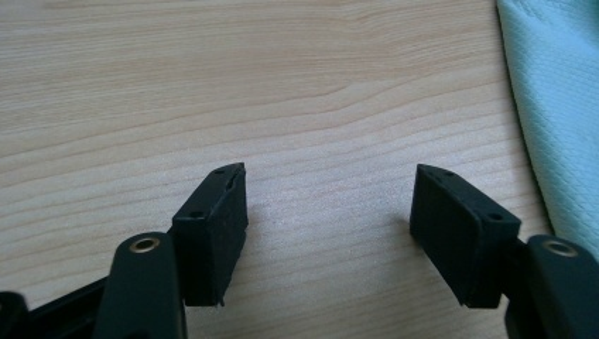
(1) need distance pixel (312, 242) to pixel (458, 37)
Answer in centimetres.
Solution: 13.4 cm or so.
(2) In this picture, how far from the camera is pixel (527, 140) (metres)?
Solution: Approximately 0.125 m.
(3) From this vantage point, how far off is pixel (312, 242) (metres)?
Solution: It's about 0.104 m away.
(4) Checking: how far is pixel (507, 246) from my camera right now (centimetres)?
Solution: 6.3 cm, roughly.
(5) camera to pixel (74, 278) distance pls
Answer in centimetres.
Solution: The camera is 9.9 cm from pixel (74, 278).
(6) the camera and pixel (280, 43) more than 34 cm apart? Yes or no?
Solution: no
